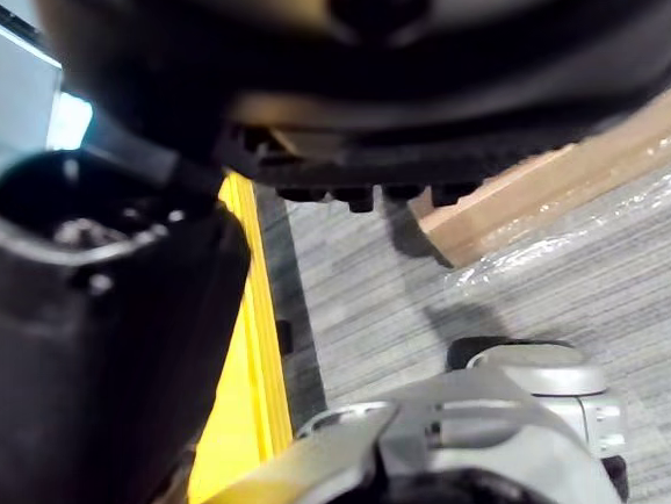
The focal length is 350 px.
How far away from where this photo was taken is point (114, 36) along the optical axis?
1.63 inches

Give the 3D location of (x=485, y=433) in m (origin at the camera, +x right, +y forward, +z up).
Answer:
(0.054, 0.123, -0.065)

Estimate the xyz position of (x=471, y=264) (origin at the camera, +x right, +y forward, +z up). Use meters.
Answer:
(0.245, 0.629, -0.023)

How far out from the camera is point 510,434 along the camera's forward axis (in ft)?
0.402

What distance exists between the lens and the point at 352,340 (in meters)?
0.686

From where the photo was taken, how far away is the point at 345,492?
0.291 ft

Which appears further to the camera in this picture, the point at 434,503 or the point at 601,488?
the point at 601,488

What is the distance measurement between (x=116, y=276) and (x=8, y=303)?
12 mm

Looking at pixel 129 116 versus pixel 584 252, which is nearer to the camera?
pixel 129 116

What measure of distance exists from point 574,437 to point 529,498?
6.2 centimetres

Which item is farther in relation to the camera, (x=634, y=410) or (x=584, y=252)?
(x=584, y=252)

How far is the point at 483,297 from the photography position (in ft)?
1.971

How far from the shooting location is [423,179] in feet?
0.258

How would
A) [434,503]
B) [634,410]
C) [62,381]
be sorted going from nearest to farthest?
[62,381], [434,503], [634,410]

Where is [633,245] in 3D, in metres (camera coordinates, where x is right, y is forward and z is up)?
(0.452, 0.529, 0.009)

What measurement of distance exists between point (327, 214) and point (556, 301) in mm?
471

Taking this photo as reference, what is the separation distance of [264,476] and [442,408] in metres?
0.083

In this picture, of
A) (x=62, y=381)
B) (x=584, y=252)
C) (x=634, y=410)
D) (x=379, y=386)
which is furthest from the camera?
(x=379, y=386)

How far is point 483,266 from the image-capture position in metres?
0.617

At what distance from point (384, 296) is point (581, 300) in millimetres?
317

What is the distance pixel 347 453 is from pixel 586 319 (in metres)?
0.565

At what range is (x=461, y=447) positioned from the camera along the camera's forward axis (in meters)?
0.115

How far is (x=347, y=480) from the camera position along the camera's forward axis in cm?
9.1
